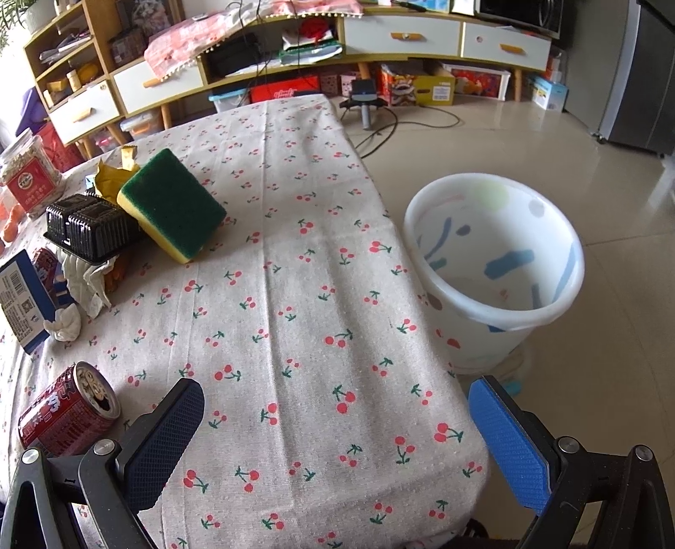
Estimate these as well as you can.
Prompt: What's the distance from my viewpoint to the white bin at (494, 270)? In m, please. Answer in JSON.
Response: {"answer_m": 0.388}

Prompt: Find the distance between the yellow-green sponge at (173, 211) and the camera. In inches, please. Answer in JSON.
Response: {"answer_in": 8.5}

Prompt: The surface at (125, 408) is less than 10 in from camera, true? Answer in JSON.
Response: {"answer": true}

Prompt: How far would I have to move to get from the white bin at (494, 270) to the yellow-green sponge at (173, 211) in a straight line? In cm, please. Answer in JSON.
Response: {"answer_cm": 39.8}

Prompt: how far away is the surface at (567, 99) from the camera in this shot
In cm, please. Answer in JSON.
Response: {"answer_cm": 97.2}

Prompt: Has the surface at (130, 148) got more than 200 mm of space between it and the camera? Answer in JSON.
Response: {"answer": true}

